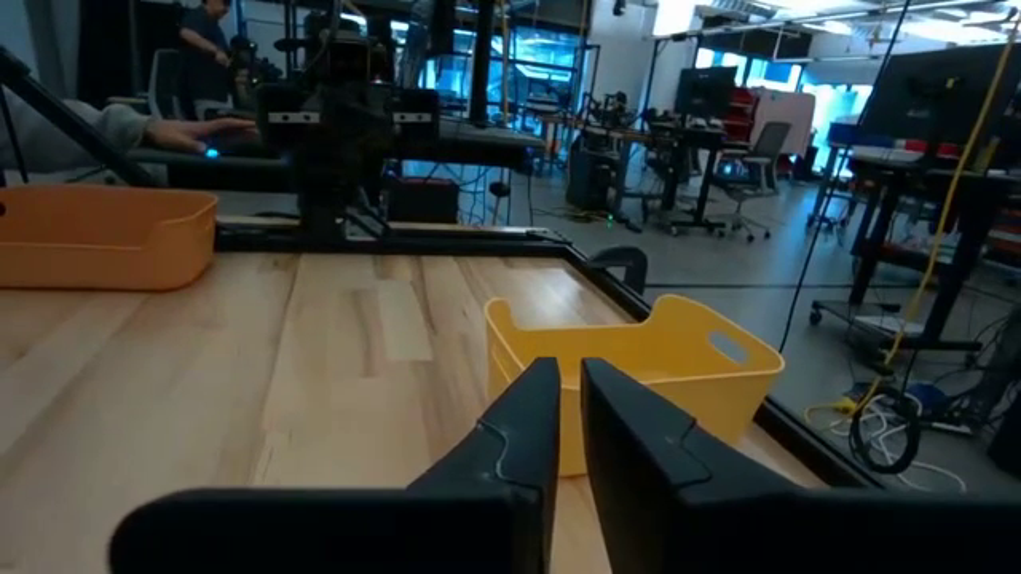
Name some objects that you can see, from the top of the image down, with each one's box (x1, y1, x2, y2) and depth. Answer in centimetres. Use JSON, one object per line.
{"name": "black computer monitor", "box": [858, 45, 1021, 151], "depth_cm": 188.4}
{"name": "black computer monitor", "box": [675, 67, 737, 118], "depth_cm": 434.1}
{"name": "office chair", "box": [718, 121, 791, 242], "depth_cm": 450.9}
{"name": "black standing desk", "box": [652, 123, 748, 233], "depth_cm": 442.8}
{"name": "black computer tower", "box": [566, 139, 617, 212], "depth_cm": 478.7}
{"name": "black standing desk", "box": [810, 158, 1021, 352], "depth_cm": 222.6}
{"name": "orange plastic bin", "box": [0, 185, 217, 290], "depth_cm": 58.6}
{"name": "yellow plastic bin", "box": [485, 295, 785, 477], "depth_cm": 44.6}

